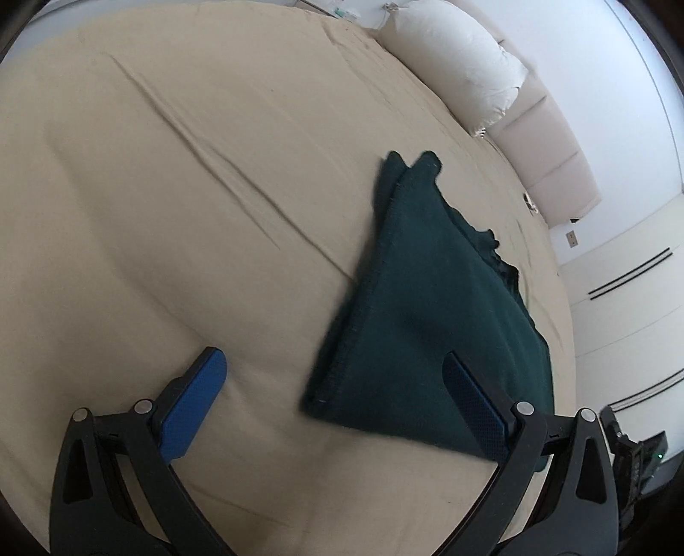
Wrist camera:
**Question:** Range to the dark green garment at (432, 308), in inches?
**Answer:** About 7.6 inches from the camera.

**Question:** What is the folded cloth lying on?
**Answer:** The folded cloth is lying on the beige sheet of the bed.

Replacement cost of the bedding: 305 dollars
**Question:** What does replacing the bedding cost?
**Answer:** Replacing the bedding costs 305 dollars.

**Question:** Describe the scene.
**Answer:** A gripper with blue pads is held over a bed covered with a wrinkled beige sheet. A dark green folded garment lies on the bed, and a white pillow rests near the padded headboard. White walls and pale cabinet-like panels with dark handles are visible at the right.

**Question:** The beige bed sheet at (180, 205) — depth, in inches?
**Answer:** About 4.7 inches from the camera.

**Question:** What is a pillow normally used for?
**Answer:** It is normally used to support the head while resting or sleeping.

